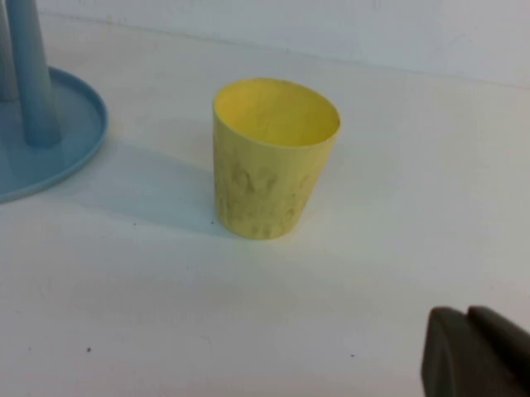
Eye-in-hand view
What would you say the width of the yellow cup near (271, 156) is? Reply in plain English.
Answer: In reality, the yellow cup near (271, 156) is 6.8 centimeters wide.
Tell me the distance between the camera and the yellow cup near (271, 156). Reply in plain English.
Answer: In this image, the depth of the yellow cup near (271, 156) is roughly 27.2 centimeters.
